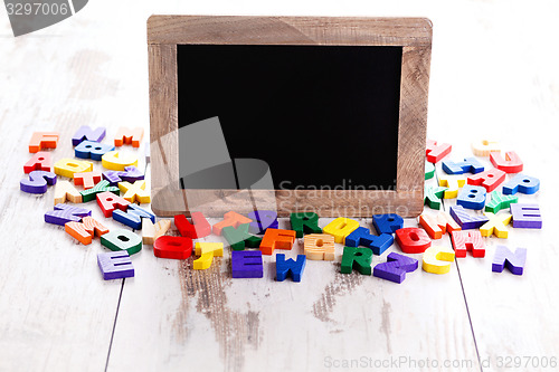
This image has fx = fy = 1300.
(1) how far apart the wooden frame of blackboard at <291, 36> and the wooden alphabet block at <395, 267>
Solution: Best guess: 8.6 inches.
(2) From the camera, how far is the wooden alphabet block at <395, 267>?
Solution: It's roughly 43.1 inches from the lens.
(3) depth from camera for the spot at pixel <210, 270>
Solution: 43.3 inches.
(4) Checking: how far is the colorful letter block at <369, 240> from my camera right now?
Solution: The colorful letter block at <369, 240> sits about 44.5 inches away.
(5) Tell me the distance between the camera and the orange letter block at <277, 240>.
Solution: 44.5 inches or so.
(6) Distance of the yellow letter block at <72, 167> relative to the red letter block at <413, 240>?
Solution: Somewhere around 13.6 inches.
